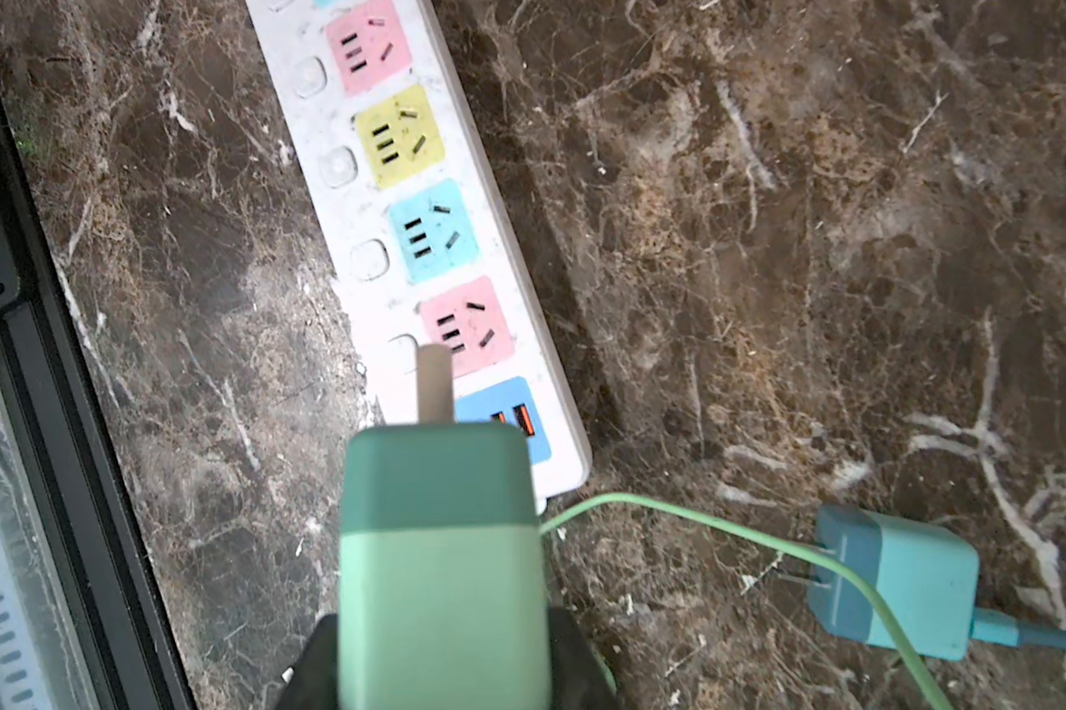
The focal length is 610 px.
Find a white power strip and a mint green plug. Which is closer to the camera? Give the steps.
White power strip: at (389, 151), depth ≈ 26.7 cm
Mint green plug: at (444, 638), depth ≈ 7.4 cm
Comparison: 7.4 < 26.7
Closer: mint green plug
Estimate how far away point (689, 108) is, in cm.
26.3
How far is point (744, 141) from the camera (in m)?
0.258
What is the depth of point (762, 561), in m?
0.256
